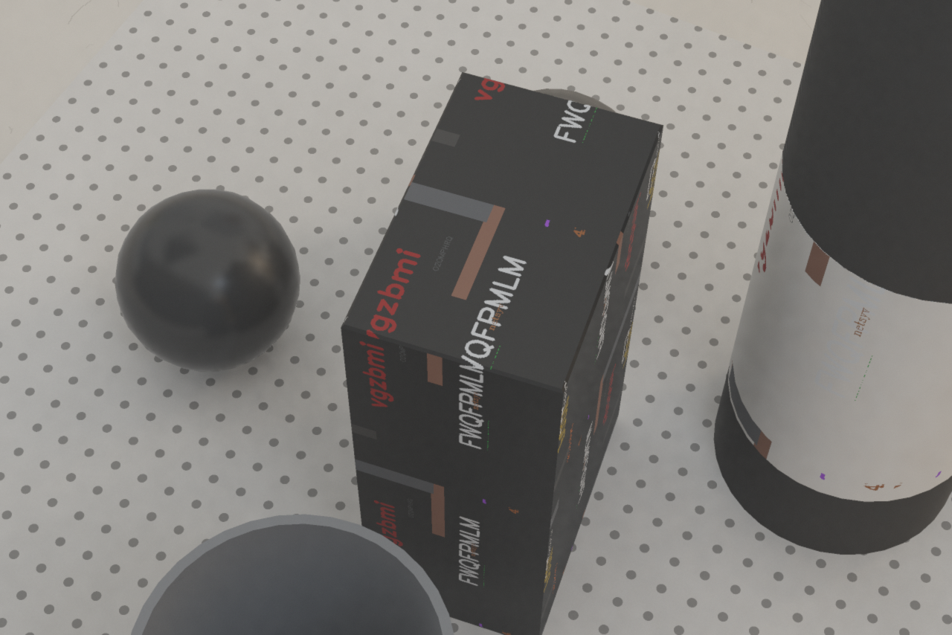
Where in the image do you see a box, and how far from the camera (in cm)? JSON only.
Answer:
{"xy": [499, 343], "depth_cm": 43.3}

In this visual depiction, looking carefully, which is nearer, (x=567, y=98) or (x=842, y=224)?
(x=842, y=224)

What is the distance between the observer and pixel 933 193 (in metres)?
0.419

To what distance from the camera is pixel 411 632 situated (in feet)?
1.603

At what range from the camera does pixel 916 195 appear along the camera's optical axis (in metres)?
0.422

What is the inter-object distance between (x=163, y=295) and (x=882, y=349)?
246 millimetres

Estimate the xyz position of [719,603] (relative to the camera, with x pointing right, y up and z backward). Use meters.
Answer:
(0.084, -0.099, -0.570)

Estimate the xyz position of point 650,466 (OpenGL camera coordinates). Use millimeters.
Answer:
(63, -54, -600)

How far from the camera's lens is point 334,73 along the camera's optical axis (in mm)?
707

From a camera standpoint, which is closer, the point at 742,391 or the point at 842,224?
the point at 842,224

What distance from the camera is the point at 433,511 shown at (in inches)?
19.90

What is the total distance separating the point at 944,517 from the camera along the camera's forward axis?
0.590 metres

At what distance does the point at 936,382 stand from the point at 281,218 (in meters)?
0.283

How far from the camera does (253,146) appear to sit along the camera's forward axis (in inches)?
26.91

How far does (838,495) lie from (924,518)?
46mm

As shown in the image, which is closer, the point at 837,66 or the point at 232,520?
the point at 837,66

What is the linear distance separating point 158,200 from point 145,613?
25.9 centimetres

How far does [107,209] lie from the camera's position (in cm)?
66.5
